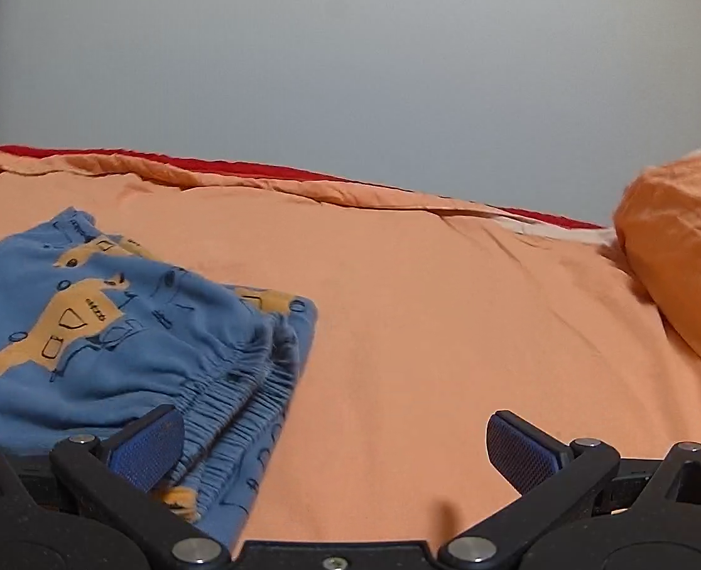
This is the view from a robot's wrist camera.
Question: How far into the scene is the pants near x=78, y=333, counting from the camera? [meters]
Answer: 0.18

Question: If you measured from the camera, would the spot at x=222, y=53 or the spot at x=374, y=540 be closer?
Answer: spot at x=374, y=540

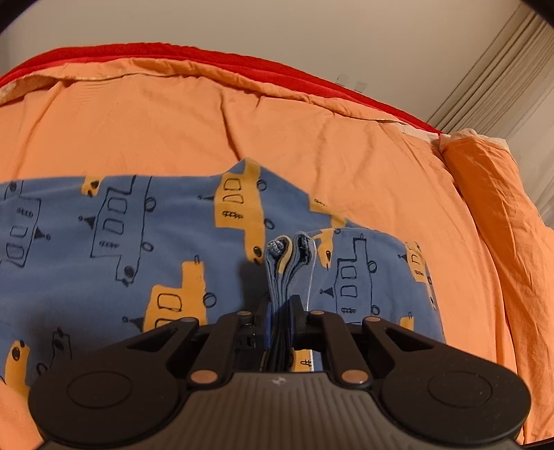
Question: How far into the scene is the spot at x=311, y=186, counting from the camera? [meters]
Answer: 0.27

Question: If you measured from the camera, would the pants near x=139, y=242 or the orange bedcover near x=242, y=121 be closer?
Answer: pants

